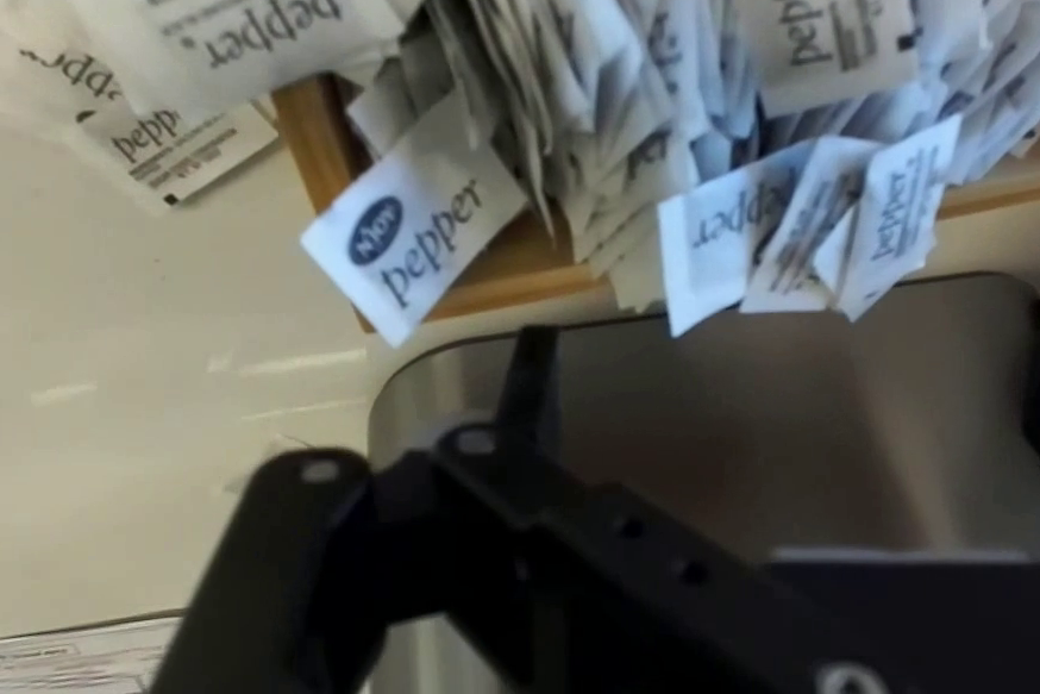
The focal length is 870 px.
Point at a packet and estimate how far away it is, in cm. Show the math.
Pixel: (417, 216)
Edge pixels: (345, 293), (494, 152)
Apparent size = sqrt((494 - 345)**2 + (293 - 152)**2) = 205 px
Actual size ~ 3.6 cm
Distance from the camera = focal length * actual size / apparent size = 870 * 3.6 / 205 = 15.3 cm
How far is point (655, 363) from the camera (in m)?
0.268
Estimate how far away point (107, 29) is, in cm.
12.2
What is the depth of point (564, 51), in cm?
13.6
